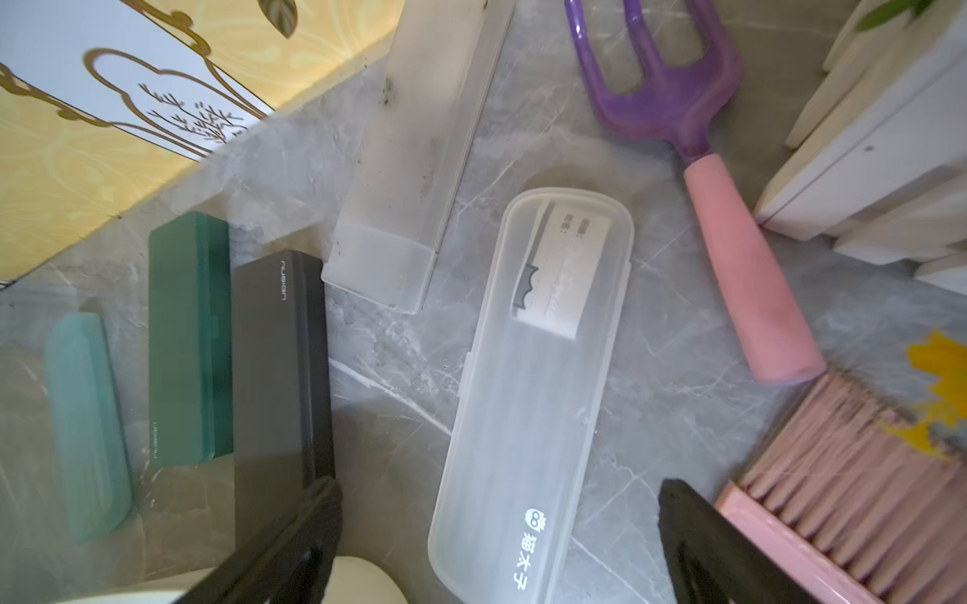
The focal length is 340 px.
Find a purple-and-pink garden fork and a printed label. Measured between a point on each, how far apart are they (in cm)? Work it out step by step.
Purple-and-pink garden fork: at (680, 104), depth ≈ 17.9 cm
Printed label: at (566, 277), depth ≈ 19.9 cm
Offset in the image plane ≈ 10.0 cm
Depth offset = 19.9 − 17.9 = 2.0 cm
Total distance = √(offset in the image plane² + depth offset²) = √(10.0² + 2.0²) = 10.2 cm
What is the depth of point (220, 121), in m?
0.334
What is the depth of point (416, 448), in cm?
22.1
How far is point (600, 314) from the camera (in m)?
0.191
